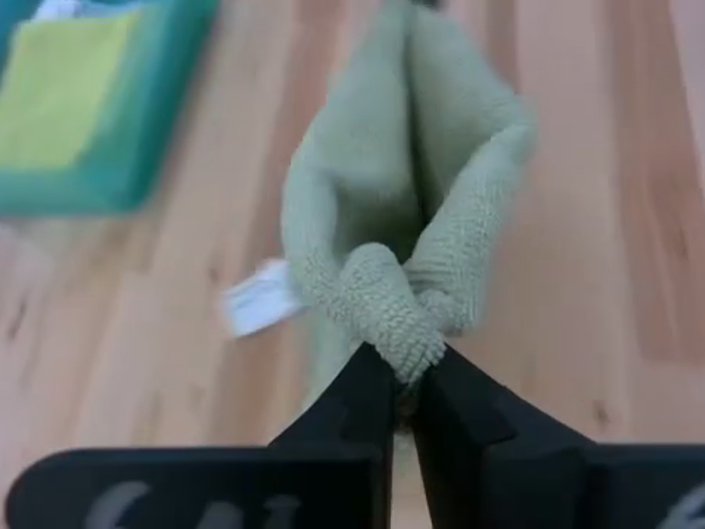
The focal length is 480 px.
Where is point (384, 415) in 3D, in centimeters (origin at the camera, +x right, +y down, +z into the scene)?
(0.4, 2.1, 6.6)

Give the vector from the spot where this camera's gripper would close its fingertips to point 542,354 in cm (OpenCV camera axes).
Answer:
(8.1, 2.3, 11.8)

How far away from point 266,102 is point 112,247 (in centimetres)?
15.2

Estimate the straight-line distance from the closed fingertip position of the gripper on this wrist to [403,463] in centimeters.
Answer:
14.0

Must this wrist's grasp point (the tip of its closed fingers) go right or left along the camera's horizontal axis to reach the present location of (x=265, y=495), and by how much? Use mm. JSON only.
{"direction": "left", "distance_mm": 17}

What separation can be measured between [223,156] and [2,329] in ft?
0.659

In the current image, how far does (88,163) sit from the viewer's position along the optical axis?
1.026ft

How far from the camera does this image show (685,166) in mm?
244

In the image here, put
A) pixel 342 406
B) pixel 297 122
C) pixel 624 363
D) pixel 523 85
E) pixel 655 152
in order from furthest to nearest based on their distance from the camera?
pixel 297 122 → pixel 523 85 → pixel 655 152 → pixel 624 363 → pixel 342 406

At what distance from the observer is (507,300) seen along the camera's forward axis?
0.243 meters

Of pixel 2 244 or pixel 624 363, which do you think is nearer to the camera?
pixel 624 363

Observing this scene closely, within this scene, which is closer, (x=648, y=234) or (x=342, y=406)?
(x=342, y=406)

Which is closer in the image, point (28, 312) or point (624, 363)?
point (624, 363)

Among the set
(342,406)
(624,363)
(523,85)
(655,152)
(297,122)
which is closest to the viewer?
(342,406)

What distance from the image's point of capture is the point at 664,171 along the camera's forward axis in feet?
0.810

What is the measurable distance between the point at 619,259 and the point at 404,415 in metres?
0.191

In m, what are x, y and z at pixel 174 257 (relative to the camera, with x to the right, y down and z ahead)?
(-0.119, -0.004, 0.317)

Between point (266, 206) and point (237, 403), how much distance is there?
0.125 meters

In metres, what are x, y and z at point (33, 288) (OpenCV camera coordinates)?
(-0.232, 0.018, 0.343)

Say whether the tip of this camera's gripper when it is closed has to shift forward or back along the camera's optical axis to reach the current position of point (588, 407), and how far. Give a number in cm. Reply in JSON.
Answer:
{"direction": "forward", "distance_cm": 10.4}

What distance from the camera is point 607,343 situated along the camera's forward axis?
222mm

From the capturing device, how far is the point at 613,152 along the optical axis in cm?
25.9

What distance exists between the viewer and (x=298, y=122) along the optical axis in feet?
1.092

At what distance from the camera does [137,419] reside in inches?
10.89

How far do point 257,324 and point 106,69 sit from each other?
223 mm

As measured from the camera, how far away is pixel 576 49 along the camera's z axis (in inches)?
11.50

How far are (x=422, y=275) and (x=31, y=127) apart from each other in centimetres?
35.1
